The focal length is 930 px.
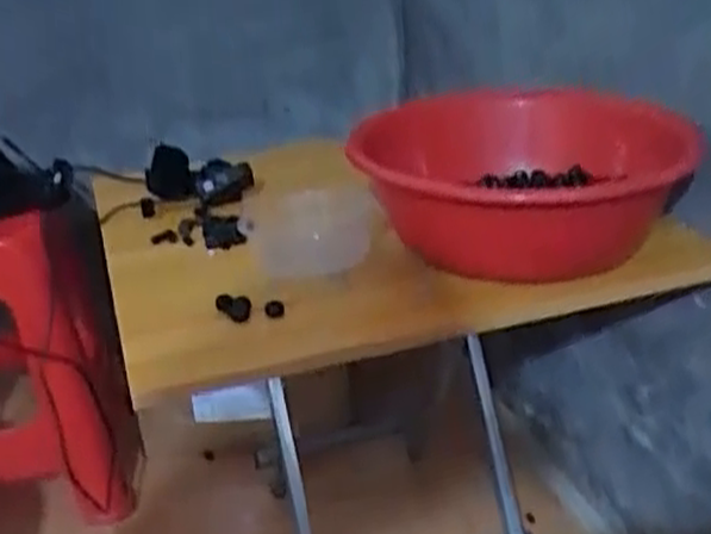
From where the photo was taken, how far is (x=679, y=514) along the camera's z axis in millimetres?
1187

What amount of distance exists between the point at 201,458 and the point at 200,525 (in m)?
0.116

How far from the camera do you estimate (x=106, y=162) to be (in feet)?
4.122

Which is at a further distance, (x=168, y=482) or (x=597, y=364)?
(x=168, y=482)

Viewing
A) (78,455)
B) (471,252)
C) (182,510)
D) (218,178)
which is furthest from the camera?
(182,510)

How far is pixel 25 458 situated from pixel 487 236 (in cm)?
74.8

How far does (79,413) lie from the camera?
49.47 inches

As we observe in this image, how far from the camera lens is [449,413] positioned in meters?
1.336

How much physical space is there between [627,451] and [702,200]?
1.382ft

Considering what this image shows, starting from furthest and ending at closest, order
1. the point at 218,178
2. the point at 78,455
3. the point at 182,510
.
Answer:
the point at 182,510 > the point at 78,455 > the point at 218,178

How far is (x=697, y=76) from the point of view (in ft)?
3.685

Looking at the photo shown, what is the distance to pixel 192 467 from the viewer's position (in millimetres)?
1491

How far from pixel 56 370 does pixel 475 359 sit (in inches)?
21.67

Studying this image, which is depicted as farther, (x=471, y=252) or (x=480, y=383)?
(x=480, y=383)

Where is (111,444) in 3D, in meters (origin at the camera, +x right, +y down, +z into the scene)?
(-0.346, 0.251, 1.320)

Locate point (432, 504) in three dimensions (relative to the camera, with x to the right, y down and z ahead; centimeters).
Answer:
(11.4, 35.0, 137.3)

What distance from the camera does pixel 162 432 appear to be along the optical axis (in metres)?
1.474

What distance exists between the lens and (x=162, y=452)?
1491 millimetres

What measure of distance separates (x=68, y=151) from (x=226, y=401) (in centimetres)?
42.9

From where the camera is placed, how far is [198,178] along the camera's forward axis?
1077 mm

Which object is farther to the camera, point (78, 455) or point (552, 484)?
point (552, 484)

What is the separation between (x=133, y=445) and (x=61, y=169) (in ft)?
1.452

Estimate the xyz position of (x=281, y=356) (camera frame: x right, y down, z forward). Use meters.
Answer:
(-0.062, 0.076, 0.782)
